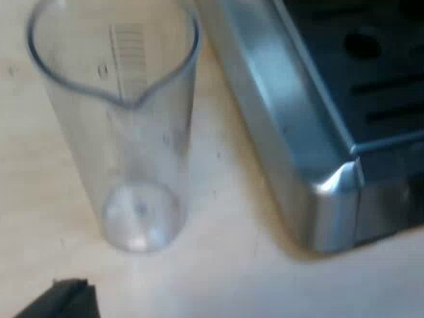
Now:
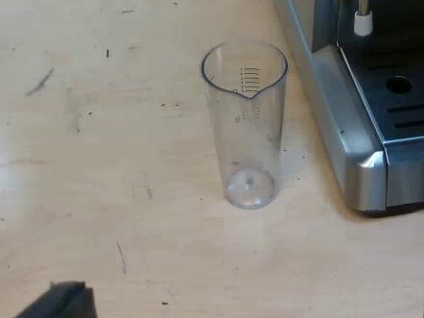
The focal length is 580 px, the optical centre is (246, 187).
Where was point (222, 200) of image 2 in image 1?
[96, 240]
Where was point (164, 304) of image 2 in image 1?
out of view
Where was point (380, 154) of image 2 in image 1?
[348, 168]
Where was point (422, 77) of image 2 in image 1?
[394, 31]
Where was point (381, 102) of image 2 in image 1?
[340, 76]
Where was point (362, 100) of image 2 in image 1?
[310, 73]
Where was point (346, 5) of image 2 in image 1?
out of view
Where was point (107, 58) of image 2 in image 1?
out of view
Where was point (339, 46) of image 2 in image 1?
out of view
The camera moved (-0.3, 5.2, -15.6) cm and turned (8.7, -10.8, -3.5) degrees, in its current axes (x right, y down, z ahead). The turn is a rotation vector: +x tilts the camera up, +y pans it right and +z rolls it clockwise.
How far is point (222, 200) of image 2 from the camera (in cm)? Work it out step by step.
Same point in image 1: (96, 240)
Lens distortion: small
With the camera's turn undone = (96, 240) rotated by (-8.7, 10.8, 3.5) degrees = (201, 322)
Parallax in y = 322 - 200 = 122 px
Pixels from centre = 322 - 187 = 135 px
Depth = (focal length * move down - pixels from centre * move ahead) / parallax = (580 * 5.2 - 135 * (-15.6)) / 122 = (3016 - (-2106)) / 122 = 5122 / 122 = 42.0 cm
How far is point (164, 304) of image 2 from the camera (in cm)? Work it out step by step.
Same point in image 1: out of view, so can't triangulate
Depth: about 37.2 cm
